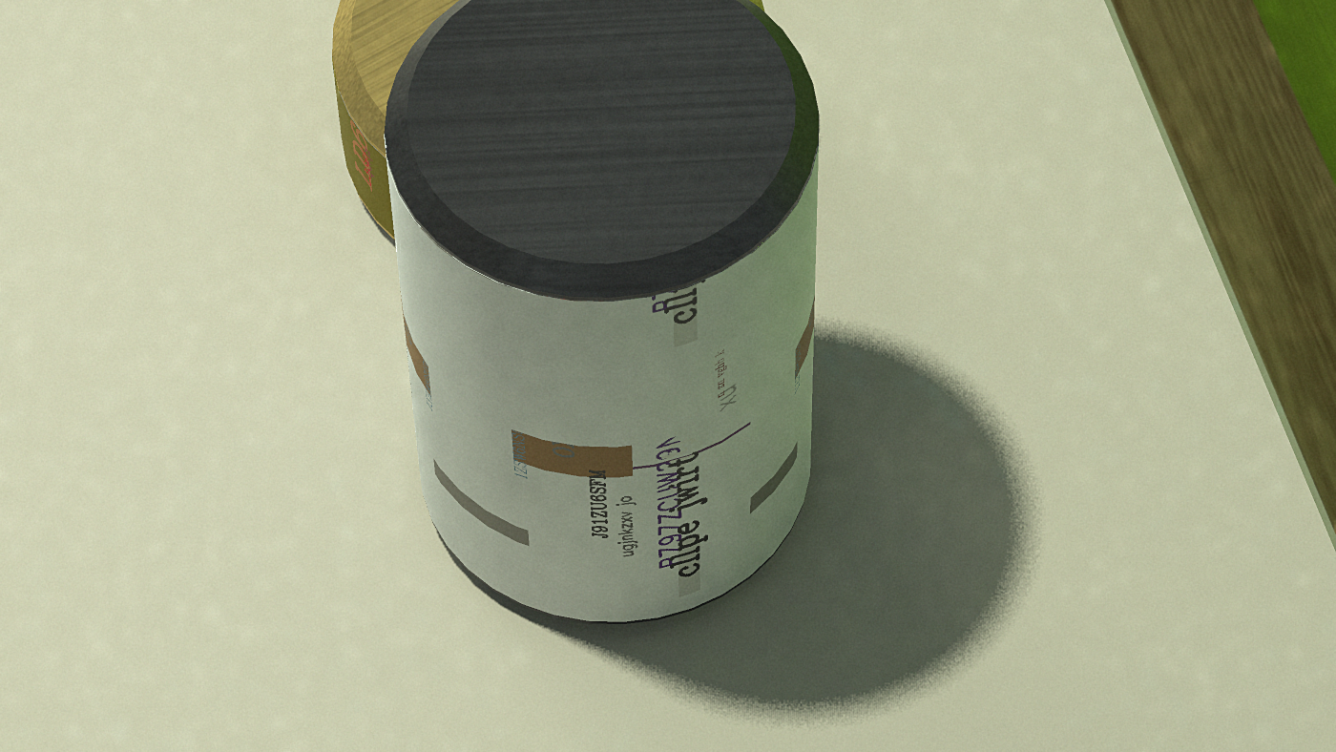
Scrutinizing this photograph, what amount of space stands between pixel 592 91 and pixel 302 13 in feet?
0.550

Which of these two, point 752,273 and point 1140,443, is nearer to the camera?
point 752,273

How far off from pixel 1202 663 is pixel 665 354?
0.431 ft

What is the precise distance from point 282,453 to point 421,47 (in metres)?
0.114

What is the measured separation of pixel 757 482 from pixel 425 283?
79 mm

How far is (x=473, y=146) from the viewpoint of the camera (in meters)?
0.733

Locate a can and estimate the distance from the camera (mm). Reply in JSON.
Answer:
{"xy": [608, 295], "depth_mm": 719}

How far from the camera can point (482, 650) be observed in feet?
2.639

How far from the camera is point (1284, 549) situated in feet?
2.674

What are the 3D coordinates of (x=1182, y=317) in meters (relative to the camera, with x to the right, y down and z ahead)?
(0.100, -0.011, 0.846)

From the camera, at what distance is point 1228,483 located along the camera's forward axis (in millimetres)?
824

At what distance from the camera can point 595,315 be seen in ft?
2.373

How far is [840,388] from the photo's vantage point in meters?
0.837

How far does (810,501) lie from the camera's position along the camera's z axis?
2.699ft

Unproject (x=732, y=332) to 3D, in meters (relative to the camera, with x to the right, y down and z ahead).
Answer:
(0.011, -0.007, 0.740)

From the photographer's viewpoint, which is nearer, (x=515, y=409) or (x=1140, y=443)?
(x=515, y=409)

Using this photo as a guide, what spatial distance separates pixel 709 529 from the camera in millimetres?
785
